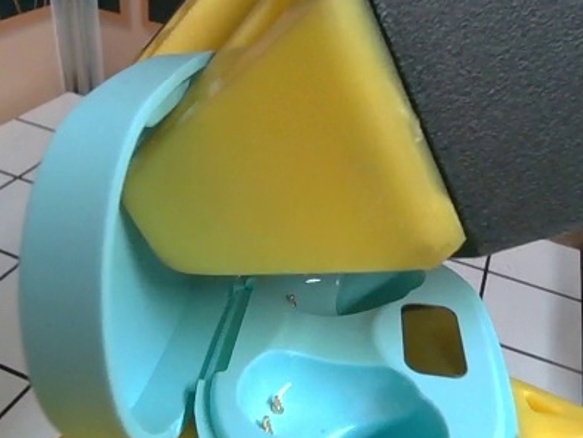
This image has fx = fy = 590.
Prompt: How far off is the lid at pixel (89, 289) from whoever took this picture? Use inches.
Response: The camera is 2.2 inches from the lid at pixel (89, 289).

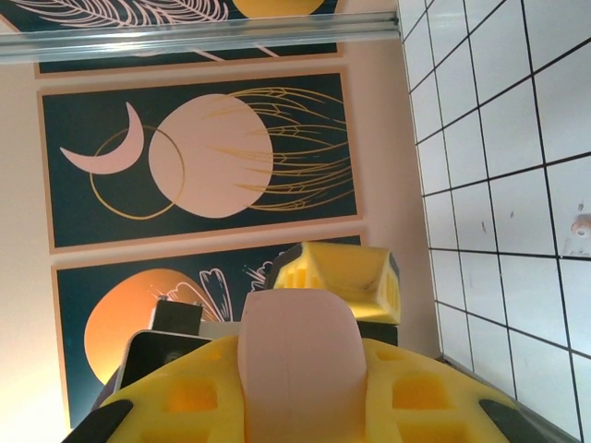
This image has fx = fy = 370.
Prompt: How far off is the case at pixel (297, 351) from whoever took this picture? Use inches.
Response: The camera is 2.7 inches from the case at pixel (297, 351).

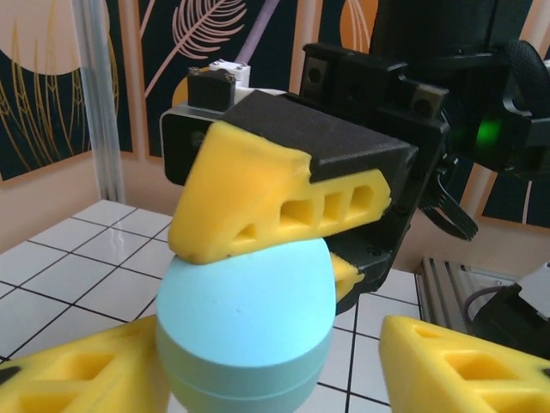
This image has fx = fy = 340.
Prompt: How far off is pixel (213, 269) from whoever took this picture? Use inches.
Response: The camera is 3.1 inches from pixel (213, 269).

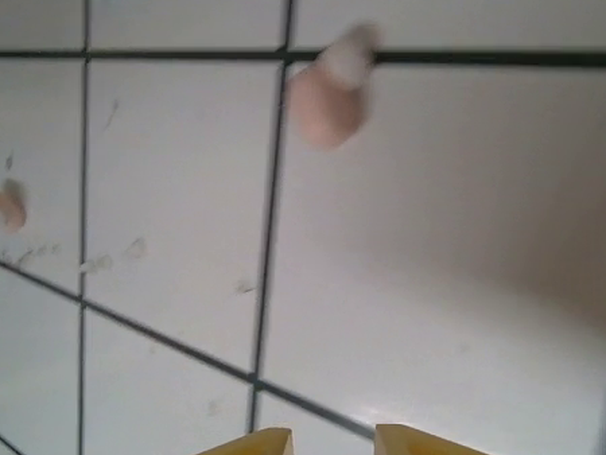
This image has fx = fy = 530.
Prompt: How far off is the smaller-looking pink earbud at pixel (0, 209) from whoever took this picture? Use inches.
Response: The camera is 9.5 inches from the smaller-looking pink earbud at pixel (0, 209).

